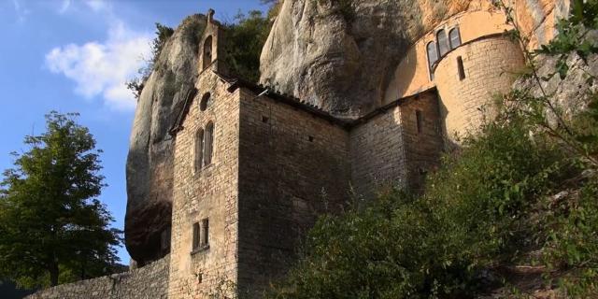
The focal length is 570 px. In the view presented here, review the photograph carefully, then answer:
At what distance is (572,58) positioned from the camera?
1348 centimetres

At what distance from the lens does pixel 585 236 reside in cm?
726

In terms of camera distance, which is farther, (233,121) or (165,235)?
(165,235)

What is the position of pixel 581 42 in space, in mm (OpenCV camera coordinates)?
(2055, -778, 4137)

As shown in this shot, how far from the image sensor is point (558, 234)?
795 centimetres

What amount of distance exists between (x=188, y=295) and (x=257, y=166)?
381cm

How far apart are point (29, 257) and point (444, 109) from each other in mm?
17065

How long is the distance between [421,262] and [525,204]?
2.41m

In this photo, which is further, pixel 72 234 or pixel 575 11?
pixel 72 234

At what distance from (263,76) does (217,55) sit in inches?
226

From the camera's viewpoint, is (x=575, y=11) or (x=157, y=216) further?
(x=157, y=216)

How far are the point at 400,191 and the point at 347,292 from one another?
4373mm

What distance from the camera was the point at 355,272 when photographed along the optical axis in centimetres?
939

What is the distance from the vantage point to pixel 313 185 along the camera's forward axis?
16047mm

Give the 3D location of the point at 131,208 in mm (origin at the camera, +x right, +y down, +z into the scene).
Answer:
(-7076, 2503, 24000)

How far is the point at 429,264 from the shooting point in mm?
8977

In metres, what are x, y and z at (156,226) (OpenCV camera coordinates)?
(-5.89, 3.19, 23.52)

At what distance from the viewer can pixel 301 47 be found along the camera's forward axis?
2119cm

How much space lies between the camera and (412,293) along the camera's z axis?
8.87 meters

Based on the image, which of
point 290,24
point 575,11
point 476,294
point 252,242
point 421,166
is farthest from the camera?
point 290,24

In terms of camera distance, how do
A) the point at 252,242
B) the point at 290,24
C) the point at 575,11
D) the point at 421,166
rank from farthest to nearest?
1. the point at 290,24
2. the point at 421,166
3. the point at 252,242
4. the point at 575,11

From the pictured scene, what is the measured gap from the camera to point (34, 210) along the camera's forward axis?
23.1m

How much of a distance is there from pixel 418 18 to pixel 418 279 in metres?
13.6
